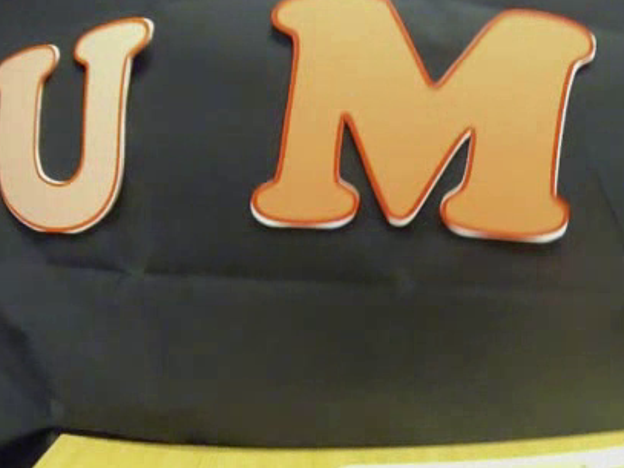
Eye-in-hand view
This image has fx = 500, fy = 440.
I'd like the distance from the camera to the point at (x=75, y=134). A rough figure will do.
60 centimeters
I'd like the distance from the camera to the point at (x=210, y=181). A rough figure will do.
58 centimeters
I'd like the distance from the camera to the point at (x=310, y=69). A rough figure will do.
53 centimeters
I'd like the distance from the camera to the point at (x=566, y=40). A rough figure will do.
48 centimeters
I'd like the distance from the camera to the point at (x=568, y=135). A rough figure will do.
51 centimeters
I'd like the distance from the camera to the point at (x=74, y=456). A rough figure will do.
71 centimeters
